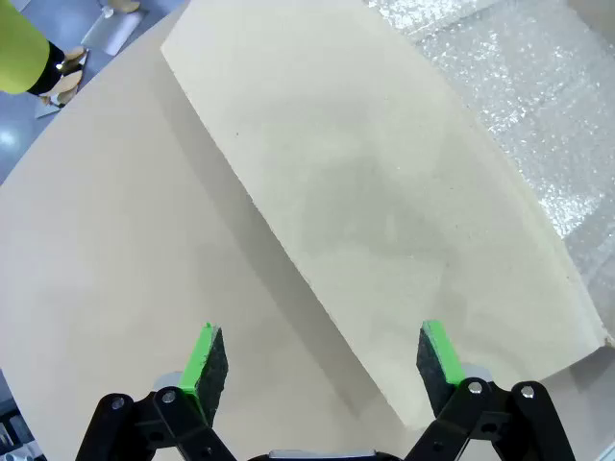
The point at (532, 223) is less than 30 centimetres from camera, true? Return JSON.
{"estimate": true}
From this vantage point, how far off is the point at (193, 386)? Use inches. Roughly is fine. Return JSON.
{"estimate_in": 4}
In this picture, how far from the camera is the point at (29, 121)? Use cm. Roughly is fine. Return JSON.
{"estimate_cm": 145}
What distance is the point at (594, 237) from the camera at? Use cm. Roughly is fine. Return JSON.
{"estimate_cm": 20}
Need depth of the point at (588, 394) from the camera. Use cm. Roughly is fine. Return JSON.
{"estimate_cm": 20}
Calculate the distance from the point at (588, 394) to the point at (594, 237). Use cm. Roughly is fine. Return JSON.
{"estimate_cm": 13}
